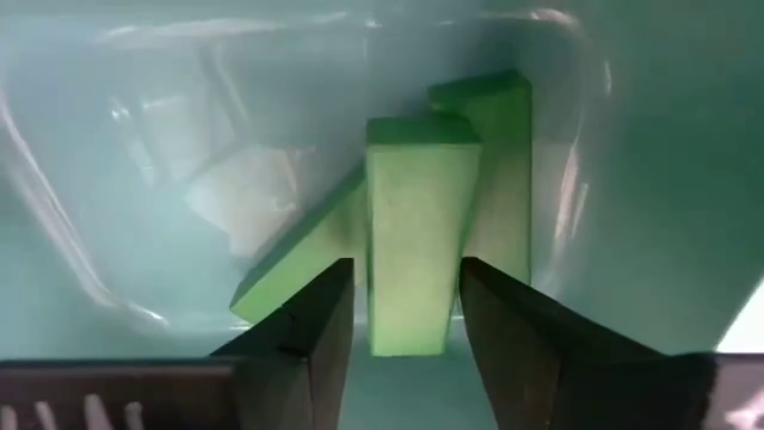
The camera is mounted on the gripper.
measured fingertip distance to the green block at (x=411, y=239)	1.6 cm
